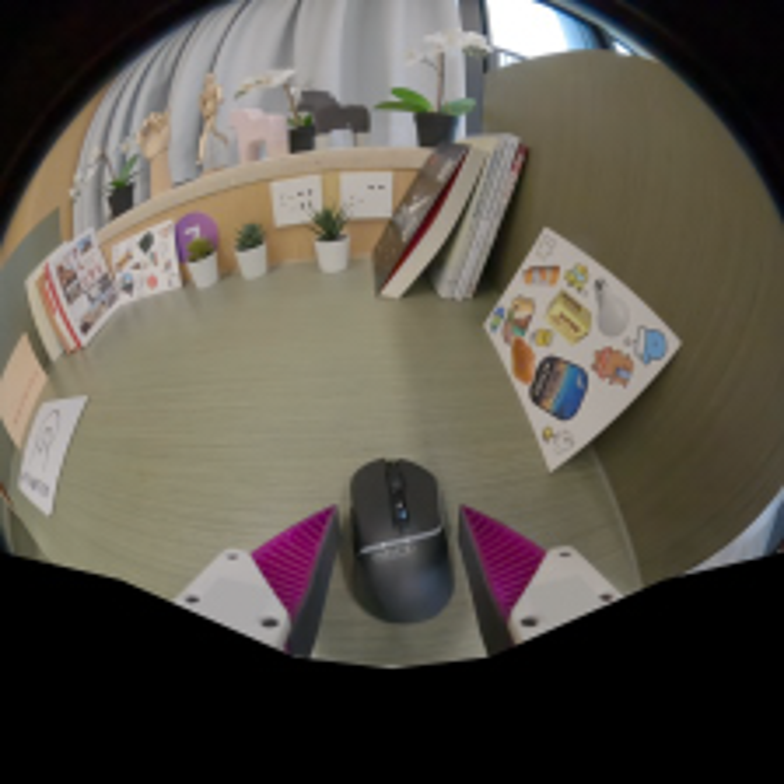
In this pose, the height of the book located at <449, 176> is 202 mm.
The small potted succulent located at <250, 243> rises 88 mm from the table.
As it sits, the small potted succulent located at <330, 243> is 100 mm tall.
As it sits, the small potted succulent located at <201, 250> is 82 mm tall.
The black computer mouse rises 46 mm from the table.
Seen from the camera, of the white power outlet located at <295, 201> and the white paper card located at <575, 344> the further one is the white power outlet.
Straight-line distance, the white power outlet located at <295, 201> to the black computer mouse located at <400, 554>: 518 mm.
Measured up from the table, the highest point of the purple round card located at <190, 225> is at 130 mm.
